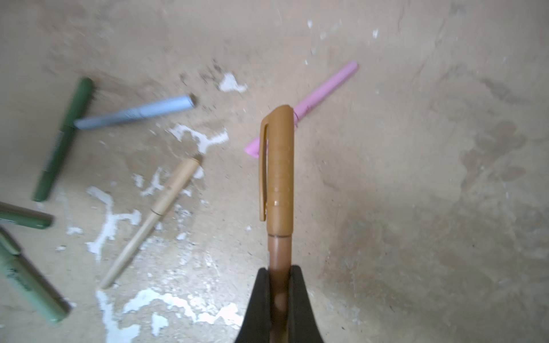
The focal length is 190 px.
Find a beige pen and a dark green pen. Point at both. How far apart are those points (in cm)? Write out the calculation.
Beige pen: pixel (187, 167), depth ≈ 18.5 cm
Dark green pen: pixel (84, 88), depth ≈ 22.4 cm
Difference in the image plane ≈ 16.2 cm
Depth difference = 22.4 − 18.5 = 3.9 cm
Straight-line distance = √(difference in the image plane² + depth difference²) = √(16.2² + 3.9²) = 16.7 cm
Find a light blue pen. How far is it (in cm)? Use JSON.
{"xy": [178, 104], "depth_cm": 20.3}
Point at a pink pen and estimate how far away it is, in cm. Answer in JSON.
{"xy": [313, 99], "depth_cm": 18.7}
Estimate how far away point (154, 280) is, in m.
0.176
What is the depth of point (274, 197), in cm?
8.9
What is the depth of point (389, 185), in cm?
17.1
